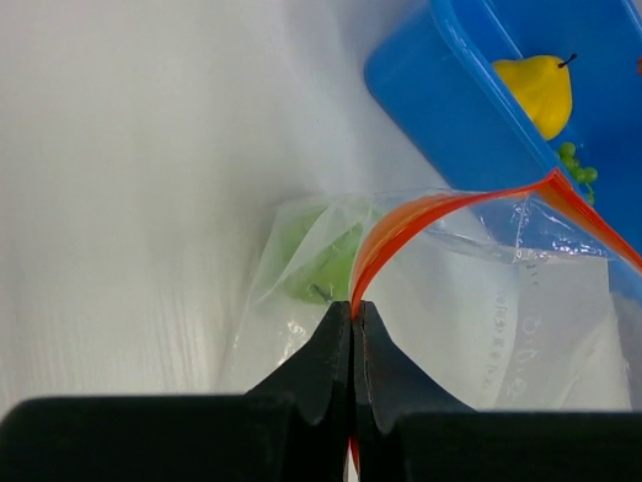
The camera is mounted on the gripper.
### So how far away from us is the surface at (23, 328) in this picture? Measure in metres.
0.265m.

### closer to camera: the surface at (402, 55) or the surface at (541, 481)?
The surface at (541, 481).

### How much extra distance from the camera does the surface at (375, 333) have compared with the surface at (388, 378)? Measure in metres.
0.027m.

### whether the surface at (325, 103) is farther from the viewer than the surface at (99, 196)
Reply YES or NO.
YES.

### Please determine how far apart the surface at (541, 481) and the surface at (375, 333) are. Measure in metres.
0.085m.

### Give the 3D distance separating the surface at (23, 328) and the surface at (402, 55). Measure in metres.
0.320m.

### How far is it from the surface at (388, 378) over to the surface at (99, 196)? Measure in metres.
0.262m.

